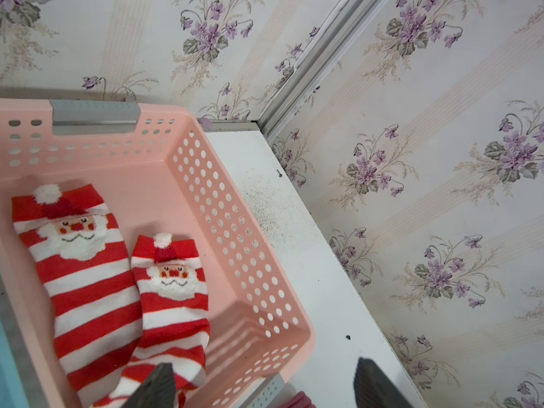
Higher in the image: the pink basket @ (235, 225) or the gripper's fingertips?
The pink basket @ (235, 225).
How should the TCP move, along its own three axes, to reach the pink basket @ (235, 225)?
0.038 metres to the left, 0.081 metres down, 0.238 metres forward.
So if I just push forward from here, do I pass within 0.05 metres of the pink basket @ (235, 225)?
No.
